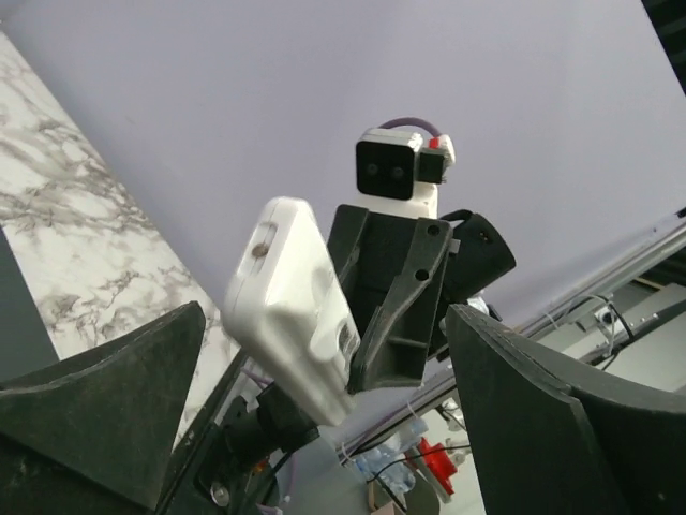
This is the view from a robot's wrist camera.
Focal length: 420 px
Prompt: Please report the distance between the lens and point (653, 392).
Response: 3 in.

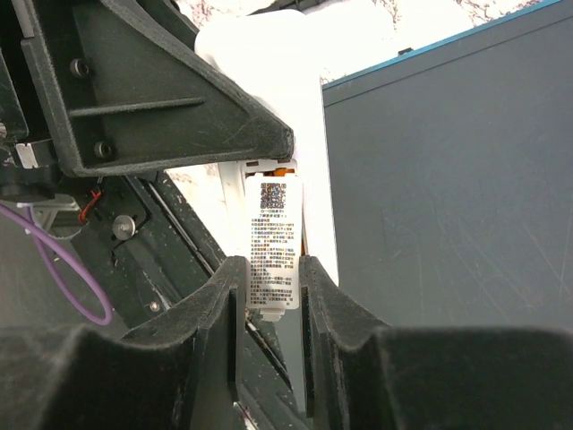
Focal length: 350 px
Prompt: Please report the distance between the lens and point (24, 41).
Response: 5 in.

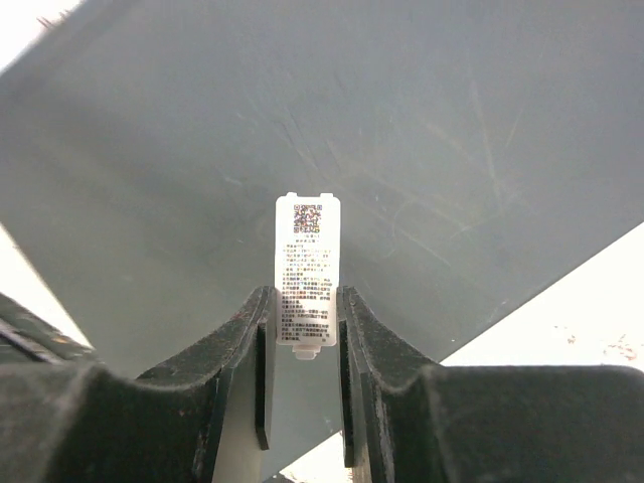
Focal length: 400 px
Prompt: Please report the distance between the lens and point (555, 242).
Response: 8 in.

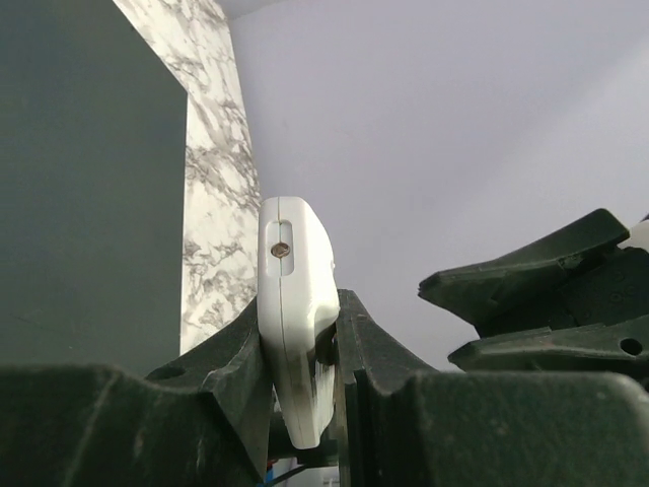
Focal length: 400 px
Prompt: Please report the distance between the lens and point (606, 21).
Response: 28 in.

